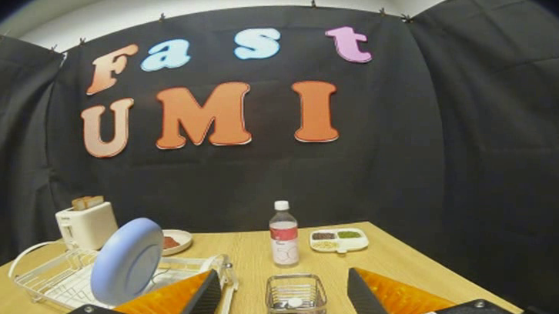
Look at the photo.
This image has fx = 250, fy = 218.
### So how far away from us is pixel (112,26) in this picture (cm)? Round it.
about 89cm

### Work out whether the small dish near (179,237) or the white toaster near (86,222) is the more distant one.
the small dish

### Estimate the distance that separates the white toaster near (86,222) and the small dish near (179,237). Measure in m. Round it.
about 0.30m

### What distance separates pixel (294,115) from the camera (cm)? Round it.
about 85cm

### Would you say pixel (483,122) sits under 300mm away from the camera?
no

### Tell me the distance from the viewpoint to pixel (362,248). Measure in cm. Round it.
about 57cm

